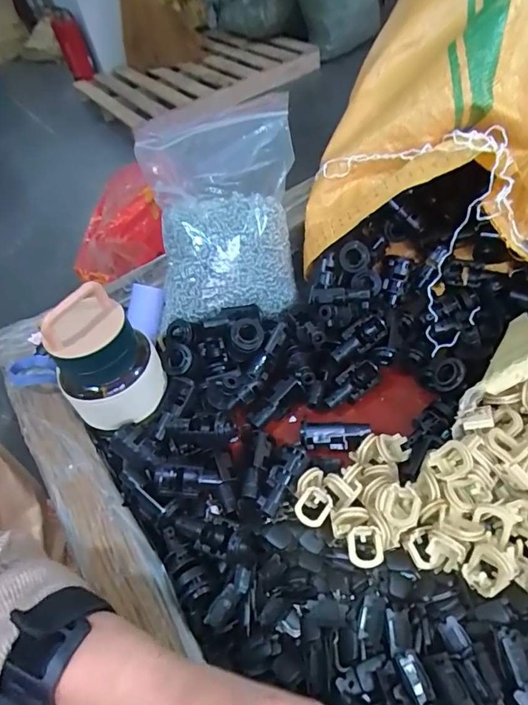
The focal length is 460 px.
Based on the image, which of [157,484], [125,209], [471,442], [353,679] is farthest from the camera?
[125,209]

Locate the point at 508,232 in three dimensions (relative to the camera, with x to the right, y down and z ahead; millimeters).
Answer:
(188, -92, 354)

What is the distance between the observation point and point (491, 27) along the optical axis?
1.189 ft

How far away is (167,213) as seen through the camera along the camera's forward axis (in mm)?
432

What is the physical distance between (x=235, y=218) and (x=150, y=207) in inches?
16.10

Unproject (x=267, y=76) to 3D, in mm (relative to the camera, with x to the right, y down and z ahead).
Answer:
(16, -1436, 2396)

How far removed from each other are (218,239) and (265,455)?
0.189 metres

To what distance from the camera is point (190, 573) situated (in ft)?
0.966

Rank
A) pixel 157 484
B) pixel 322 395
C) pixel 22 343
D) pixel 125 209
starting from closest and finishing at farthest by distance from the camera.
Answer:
pixel 157 484 → pixel 322 395 → pixel 22 343 → pixel 125 209

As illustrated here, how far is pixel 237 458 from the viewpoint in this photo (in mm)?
371

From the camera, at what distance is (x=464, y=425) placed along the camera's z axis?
0.312 meters

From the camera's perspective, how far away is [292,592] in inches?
11.37

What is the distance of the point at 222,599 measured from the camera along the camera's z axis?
0.295 meters

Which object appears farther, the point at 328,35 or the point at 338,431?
the point at 328,35

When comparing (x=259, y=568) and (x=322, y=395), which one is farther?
(x=322, y=395)

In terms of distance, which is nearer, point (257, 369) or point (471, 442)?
point (471, 442)

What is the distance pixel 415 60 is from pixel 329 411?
0.325 metres

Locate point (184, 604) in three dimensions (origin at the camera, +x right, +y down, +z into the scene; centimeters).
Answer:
(-5.0, 15.7, 28.8)

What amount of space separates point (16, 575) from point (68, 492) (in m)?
0.120

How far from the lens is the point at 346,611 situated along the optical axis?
27.5 centimetres

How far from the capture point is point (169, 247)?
430 mm

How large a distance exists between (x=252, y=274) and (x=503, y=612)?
11.97 inches

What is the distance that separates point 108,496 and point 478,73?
0.438 m
